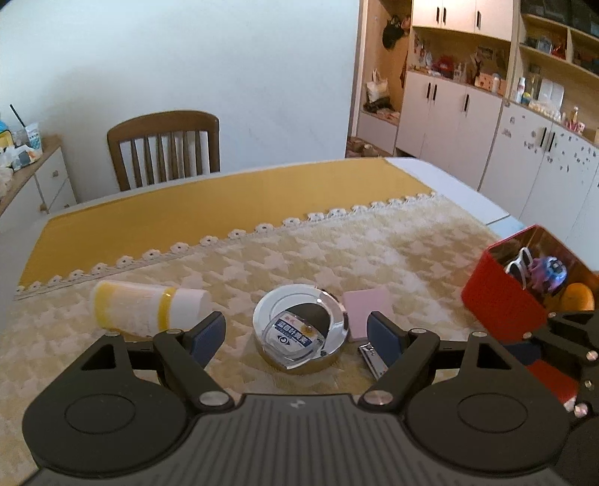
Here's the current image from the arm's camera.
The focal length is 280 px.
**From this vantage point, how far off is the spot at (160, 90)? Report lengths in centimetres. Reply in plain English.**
81.5cm.

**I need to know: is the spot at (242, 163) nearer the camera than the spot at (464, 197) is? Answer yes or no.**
no

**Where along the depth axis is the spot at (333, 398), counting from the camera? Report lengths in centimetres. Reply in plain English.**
Roughly 5.7cm.

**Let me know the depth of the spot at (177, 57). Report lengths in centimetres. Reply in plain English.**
About 76.5cm.

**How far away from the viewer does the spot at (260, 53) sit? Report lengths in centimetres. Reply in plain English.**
The depth is 89.1cm.

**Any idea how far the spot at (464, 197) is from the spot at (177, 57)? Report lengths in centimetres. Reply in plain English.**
100.3cm

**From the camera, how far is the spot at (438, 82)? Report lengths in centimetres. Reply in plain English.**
Approximately 177.9cm.

